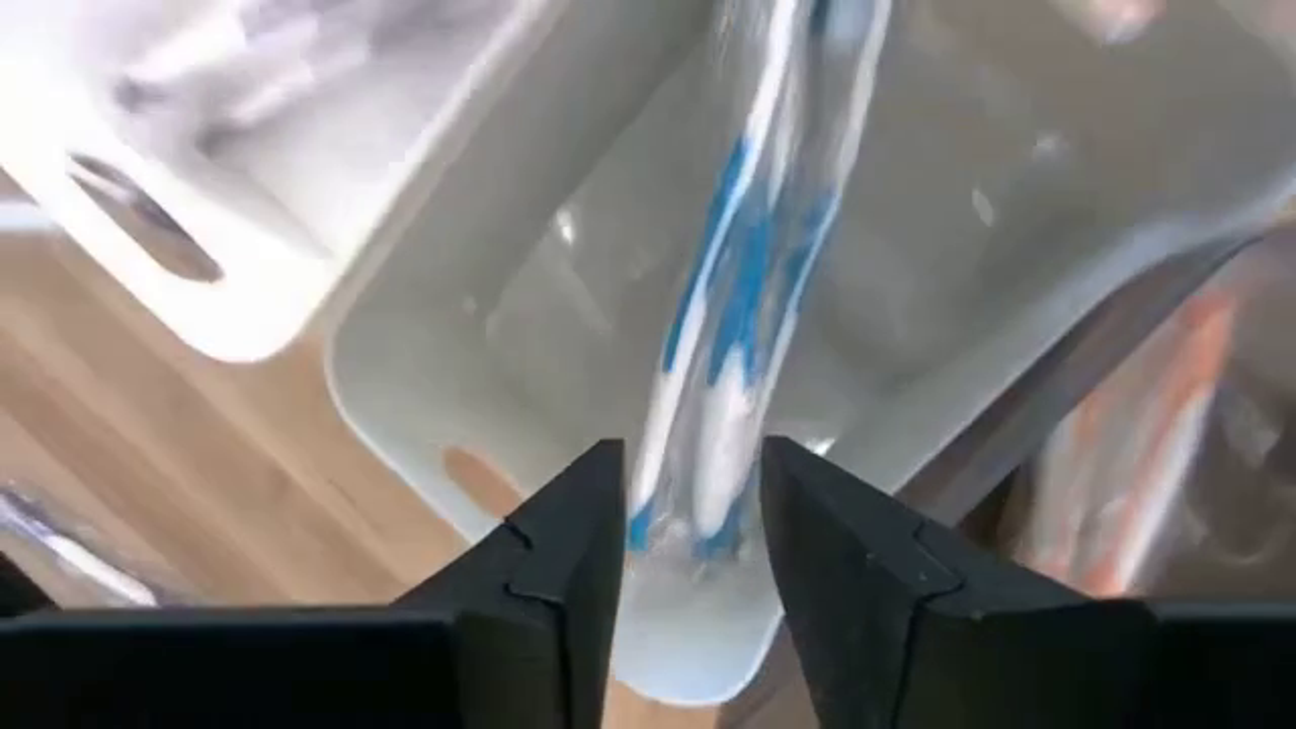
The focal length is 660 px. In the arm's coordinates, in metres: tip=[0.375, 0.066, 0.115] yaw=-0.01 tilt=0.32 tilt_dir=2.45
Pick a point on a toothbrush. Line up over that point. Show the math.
Toothbrush: at (744, 158)
Spot straight below the gripper: (754, 379)
Error right in the image: about -0.002 m
Error up in the image: about 0.057 m
Image right, in the arm's axes = (cos(yaw), sin(yaw)) = (cos(-0.01), sin(-0.01)) = (1.000, -0.010)
Image up, in the arm's axes = (-sin(yaw), cos(yaw)) = (0.010, 1.000)
Move = error right * image right + error up * image up = -0.002 * (1.000, -0.010) + 0.057 * (0.010, 1.000) = (-0.001, 0.057) m
New position = tip + move = (0.375, 0.066) + (-0.001, 0.057) = (0.374, 0.123) m
Distance to move = sqrt((-0.001)^2 + 0.057^2) = 0.057 m
Already lined up (within 0.02 m)? 0.057 >= 0.02, so no
